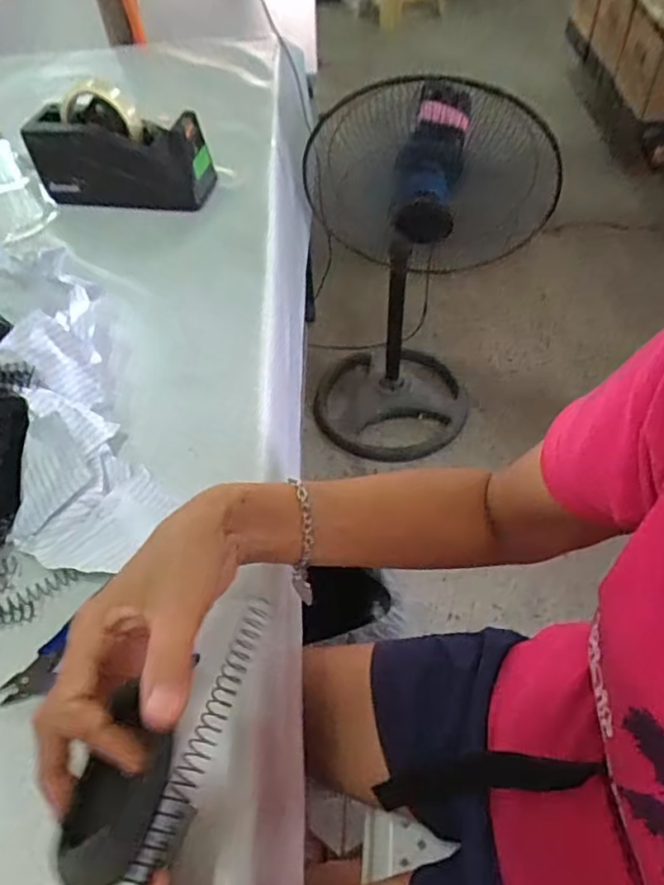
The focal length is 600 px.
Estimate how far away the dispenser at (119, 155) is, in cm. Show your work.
Endpoints: (23, 141), (209, 151)
Actual size ≈ 23.0 cm
Apparent size = √((209 - 23)² + (151 - 141)²) = 186 px
Depth = focal length × actual size / apparent size = 600 × 23.0 / 186 = 74.2 cm
